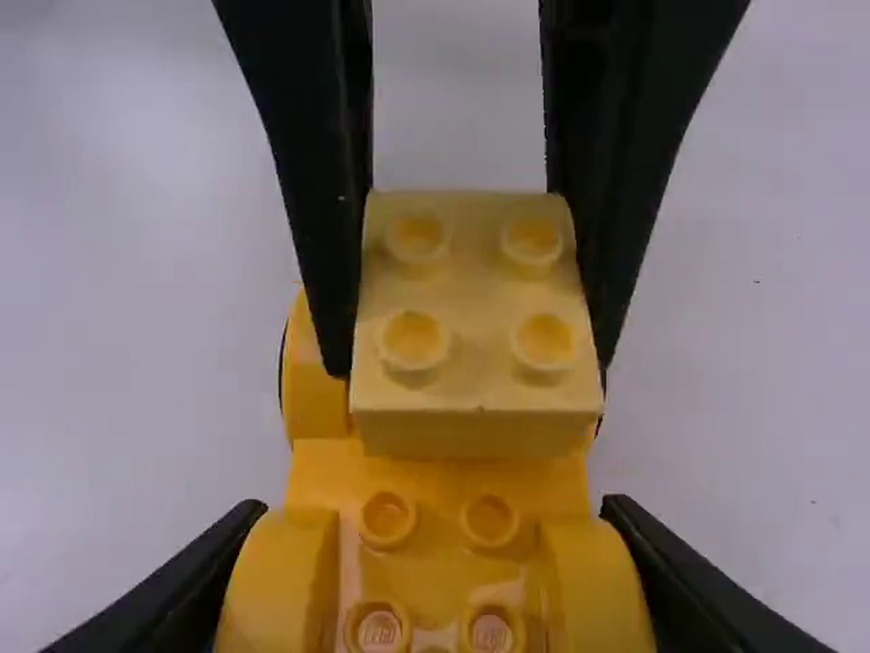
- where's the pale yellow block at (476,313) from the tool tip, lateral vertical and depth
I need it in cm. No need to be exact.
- 0 centimetres right, 4 centimetres up and 0 centimetres back
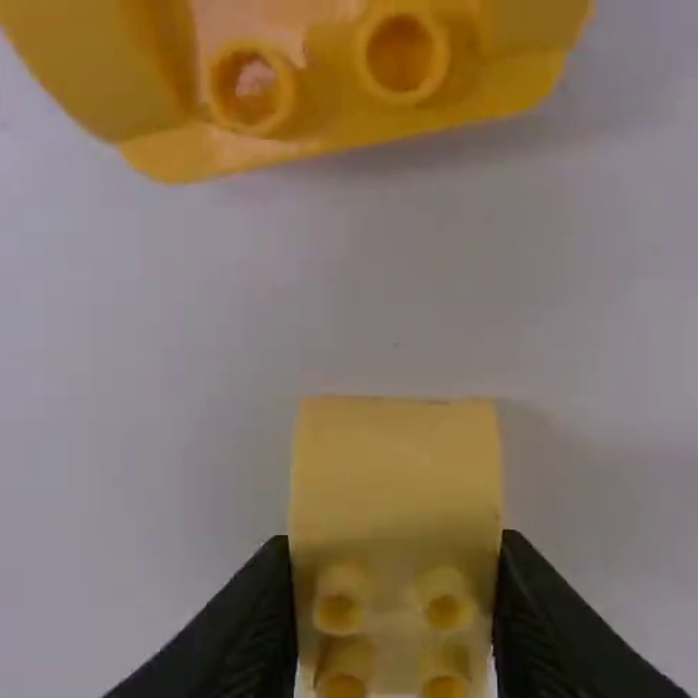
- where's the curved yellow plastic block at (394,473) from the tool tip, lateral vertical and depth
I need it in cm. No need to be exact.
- 0 centimetres left, 2 centimetres up and 0 centimetres back
